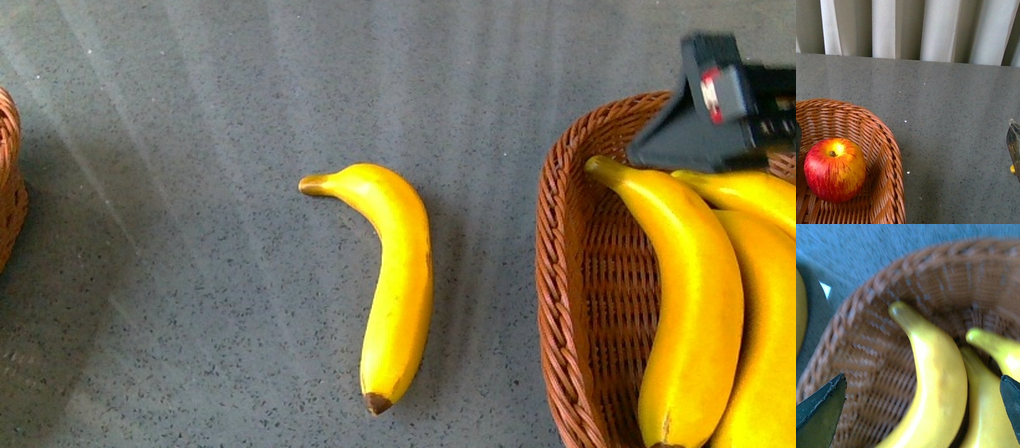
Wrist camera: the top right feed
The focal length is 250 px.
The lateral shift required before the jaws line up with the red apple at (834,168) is 5.8 cm to the left.
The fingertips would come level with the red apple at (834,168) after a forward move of 11.5 cm.
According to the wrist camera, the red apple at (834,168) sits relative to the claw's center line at 16.1 cm down.
